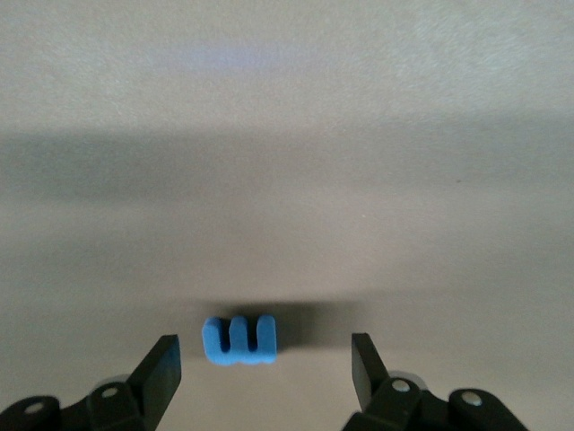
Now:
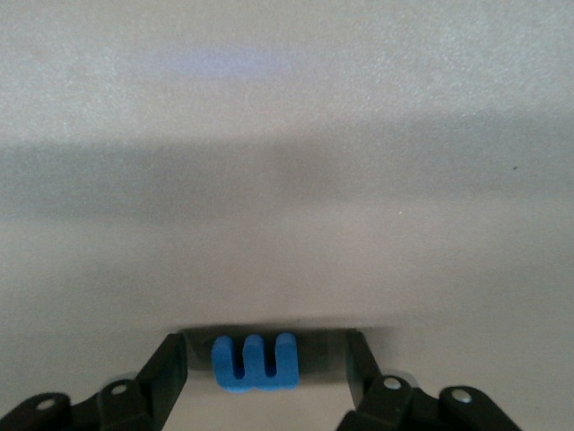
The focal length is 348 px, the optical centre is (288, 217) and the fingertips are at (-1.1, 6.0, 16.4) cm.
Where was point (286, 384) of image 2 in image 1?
[266, 358]
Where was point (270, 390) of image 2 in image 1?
[252, 362]
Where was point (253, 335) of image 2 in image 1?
[239, 316]
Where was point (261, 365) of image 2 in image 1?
[245, 341]
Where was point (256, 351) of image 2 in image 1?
[241, 331]
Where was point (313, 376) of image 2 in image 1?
[289, 348]
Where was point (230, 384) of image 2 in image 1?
[218, 357]
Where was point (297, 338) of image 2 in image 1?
[277, 320]
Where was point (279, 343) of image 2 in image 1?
[261, 323]
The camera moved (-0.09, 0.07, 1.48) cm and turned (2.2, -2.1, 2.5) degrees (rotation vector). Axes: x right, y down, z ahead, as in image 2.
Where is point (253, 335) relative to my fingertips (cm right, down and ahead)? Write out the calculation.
In image 1: (239, 316)
Lens distortion: small
With the camera's turn undone = (239, 316) rotated by (-2.2, 2.1, -2.5) degrees = (256, 332)
Parallax in x = 256 − 253 = 3 px, too small to triangulate
Depth by eye ≈ 15.1 cm
Right of the camera = (x − centre x) × depth / focal length = (253 − 288) × 15.1 / 348 = -1.5 cm
Down from the camera = (y − centre y) × depth / focal length = (335 − 217) × 15.1 / 348 = 5.1 cm
Offset = (right, down, depth) − fingertips = (-1.5, 5.1, 15.1) − (-1.1, 6.0, 16.4) = (-0.4, -0.9, -1.3) cm
Is that point where the fingertips would close? yes
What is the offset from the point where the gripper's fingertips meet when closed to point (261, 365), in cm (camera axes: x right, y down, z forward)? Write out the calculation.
In image 1: (245, 341)
Lens distortion: small
With the camera's turn undone = (245, 341) rotated by (-2.2, 2.1, -2.5) degrees = (263, 357)
Parallax in y = 357 − 365 = -8 px, too small to triangulate
Depth by eye ≈ 14.4 cm
Right of the camera = (x − centre x) × depth / focal length = (261 − 288) × 14.4 / 348 = -1.1 cm
Down from the camera = (y − centre y) × depth / focal length = (365 − 217) × 14.4 / 348 = 6.1 cm
Offset = (right, down, depth) − fingertips = (-1.1, 6.1, 14.4) − (-1.1, 6.0, 16.4) = (0.0, 0.1, -2.0) cm
Is that point where the fingertips would close? yes
